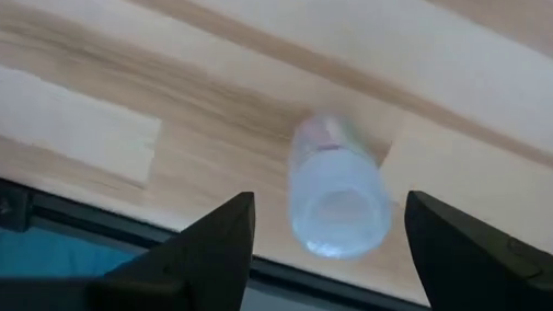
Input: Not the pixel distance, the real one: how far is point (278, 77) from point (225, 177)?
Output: Approx. 0.056m.
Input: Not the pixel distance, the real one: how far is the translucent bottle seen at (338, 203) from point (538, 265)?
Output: Approx. 0.061m.
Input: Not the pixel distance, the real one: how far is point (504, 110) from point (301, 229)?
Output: Approx. 0.118m.
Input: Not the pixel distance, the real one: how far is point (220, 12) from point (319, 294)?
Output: Approx. 0.157m.
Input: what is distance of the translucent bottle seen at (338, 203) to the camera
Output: Approx. 0.114m.
